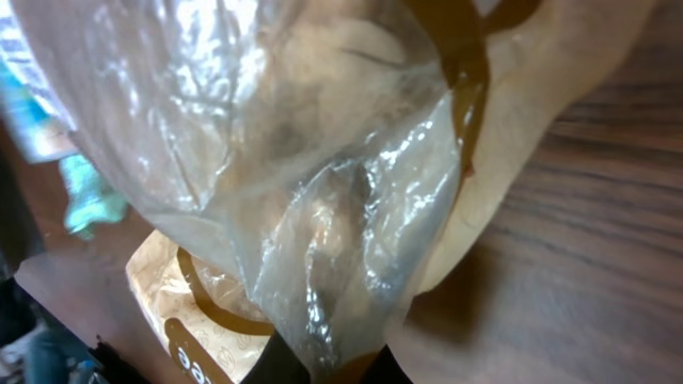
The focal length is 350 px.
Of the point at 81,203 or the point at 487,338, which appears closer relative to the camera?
the point at 487,338

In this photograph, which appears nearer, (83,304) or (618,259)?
(618,259)

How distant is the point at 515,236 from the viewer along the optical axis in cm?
11.4

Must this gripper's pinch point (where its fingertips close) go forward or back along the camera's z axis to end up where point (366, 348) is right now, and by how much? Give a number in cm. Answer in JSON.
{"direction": "back", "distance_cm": 2.6}

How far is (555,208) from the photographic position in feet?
0.34

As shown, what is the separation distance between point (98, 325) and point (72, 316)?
0.12 m

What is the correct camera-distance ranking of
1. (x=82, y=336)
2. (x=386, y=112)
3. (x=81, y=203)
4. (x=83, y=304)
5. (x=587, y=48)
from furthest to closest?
(x=82, y=336), (x=83, y=304), (x=81, y=203), (x=386, y=112), (x=587, y=48)

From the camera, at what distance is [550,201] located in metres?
0.10

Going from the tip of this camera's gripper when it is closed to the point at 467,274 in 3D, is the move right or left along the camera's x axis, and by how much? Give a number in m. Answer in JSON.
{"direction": "right", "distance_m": 0.049}

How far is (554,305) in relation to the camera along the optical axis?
11.5 centimetres

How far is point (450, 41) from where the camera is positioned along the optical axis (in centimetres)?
10.2

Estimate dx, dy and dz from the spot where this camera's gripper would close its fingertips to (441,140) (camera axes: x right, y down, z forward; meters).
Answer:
(0.033, -0.051, 0.016)

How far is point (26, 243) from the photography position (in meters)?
0.45

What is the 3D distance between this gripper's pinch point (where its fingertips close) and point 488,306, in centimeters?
6.7

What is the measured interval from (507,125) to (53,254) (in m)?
0.58

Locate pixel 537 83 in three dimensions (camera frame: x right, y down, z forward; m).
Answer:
(0.055, -0.030, 0.095)

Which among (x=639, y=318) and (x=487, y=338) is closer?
(x=639, y=318)

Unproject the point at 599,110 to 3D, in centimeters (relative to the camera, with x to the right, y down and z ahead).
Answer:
(6.8, -2.1, 9.0)

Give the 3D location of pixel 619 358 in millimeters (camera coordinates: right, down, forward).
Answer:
(90, 54, 110)

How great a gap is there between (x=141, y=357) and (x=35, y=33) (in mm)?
379

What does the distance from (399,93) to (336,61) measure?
0.081ft

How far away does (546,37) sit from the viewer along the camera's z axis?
9.0 centimetres

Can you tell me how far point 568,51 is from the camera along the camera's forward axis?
0.09 metres

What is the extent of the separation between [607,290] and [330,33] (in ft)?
0.39

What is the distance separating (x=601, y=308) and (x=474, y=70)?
8.4cm

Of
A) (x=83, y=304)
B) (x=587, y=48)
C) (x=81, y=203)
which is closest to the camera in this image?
(x=587, y=48)

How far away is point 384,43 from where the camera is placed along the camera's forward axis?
11.1 centimetres
